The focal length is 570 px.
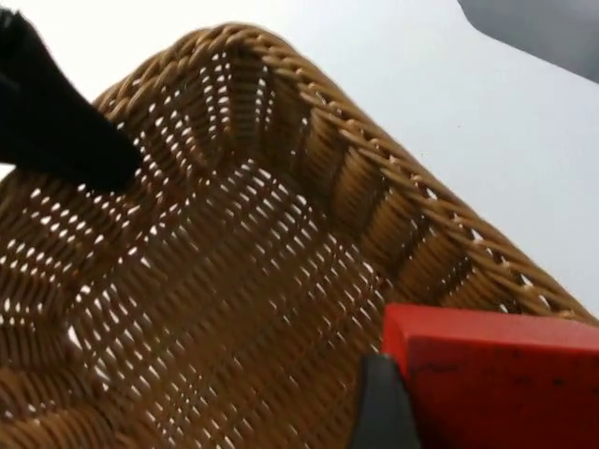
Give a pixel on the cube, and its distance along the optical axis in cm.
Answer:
(496, 375), 11.0 cm

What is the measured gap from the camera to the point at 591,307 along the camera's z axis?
37.6cm

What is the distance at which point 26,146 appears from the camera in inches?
8.66

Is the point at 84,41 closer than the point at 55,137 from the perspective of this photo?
No

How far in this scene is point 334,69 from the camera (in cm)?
48.3

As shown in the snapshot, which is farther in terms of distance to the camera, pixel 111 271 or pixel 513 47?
pixel 513 47

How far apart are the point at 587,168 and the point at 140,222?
1.044 ft

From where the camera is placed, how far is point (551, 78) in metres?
0.461

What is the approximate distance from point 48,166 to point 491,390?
19.6cm

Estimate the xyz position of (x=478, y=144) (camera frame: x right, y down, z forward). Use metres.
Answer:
(0.138, -0.074, 0.438)

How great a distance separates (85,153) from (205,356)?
0.507ft

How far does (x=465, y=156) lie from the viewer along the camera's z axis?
434 millimetres

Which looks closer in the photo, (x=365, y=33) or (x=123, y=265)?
(x=123, y=265)

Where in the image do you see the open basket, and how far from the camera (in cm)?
(235,282), 36.1 cm

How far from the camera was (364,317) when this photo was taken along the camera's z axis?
349 mm

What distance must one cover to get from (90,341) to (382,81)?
0.302m

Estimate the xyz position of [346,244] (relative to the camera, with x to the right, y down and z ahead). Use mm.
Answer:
(31, 2, 365)

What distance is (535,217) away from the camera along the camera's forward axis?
40.6 cm

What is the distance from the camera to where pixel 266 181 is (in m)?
0.377
